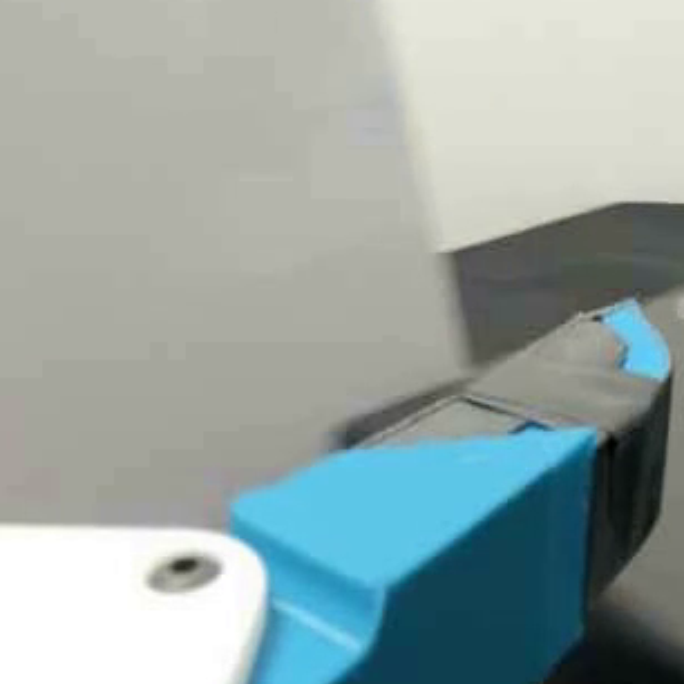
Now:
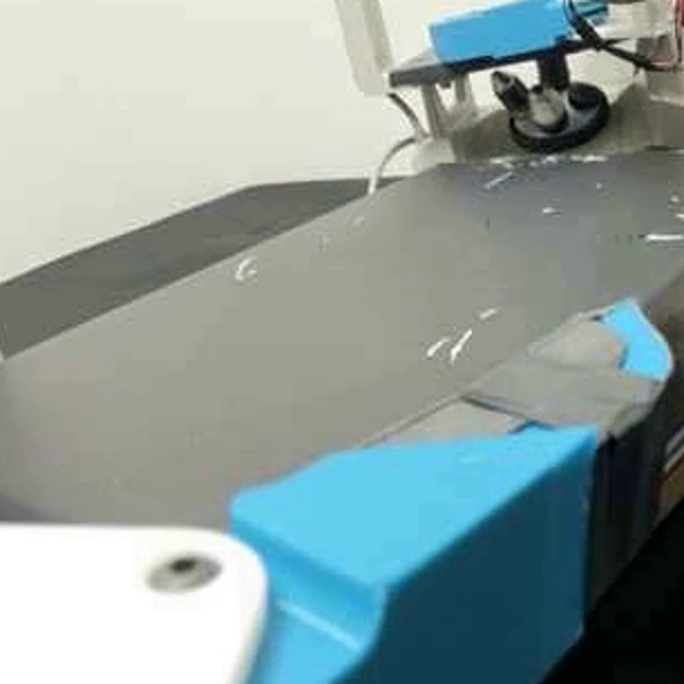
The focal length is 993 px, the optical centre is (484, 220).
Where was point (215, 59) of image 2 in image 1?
[605, 76]
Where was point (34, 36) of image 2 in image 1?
[448, 50]
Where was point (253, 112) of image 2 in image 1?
[637, 130]
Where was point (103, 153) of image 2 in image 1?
[495, 161]
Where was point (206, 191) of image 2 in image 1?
[582, 204]
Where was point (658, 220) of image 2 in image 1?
out of view
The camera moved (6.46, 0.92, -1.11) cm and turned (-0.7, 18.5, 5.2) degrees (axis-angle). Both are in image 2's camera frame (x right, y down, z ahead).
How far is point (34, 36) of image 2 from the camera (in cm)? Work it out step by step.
Match in image 1: (448, 50)
Lens distortion: too large to triangulate
Depth ~ 114.2 cm
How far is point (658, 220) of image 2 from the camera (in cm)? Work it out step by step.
Match in image 1: out of view, so can't triangulate
Depth ~ 39.6 cm
